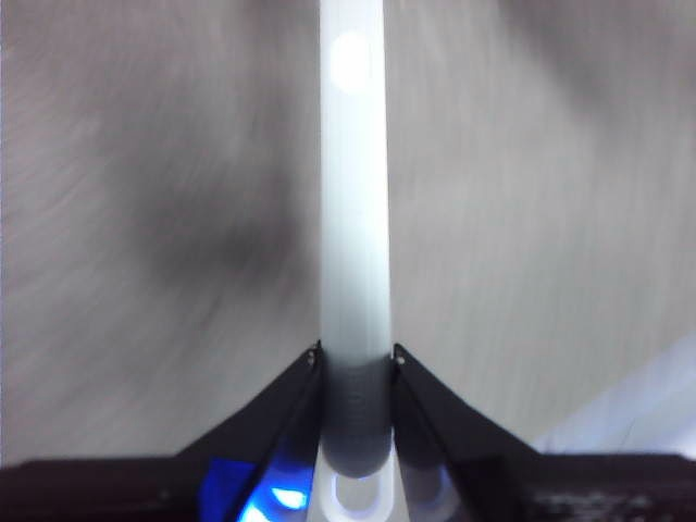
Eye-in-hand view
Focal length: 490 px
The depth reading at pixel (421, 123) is 36.1 cm.
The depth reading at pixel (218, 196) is 31.2 cm.
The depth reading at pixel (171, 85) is 33.4 cm.
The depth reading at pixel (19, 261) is 27.9 cm.
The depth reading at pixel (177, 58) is 34.2 cm.
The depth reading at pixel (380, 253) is 11.5 cm.
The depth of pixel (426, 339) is 30.5 cm.
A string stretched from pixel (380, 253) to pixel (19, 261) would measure 25.4 cm.
